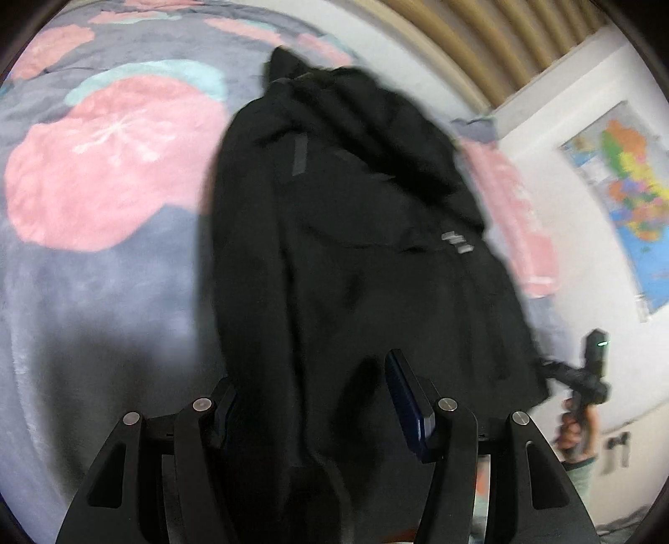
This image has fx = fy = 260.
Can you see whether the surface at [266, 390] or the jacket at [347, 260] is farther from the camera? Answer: The jacket at [347, 260]
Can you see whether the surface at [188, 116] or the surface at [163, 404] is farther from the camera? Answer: The surface at [188, 116]
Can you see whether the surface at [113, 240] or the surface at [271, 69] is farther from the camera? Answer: The surface at [271, 69]
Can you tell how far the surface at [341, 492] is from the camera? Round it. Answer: 4 inches
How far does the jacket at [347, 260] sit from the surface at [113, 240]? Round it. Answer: 6 inches
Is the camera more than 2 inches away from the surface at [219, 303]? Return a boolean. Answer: True
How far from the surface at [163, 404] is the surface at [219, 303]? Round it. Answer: 2 inches
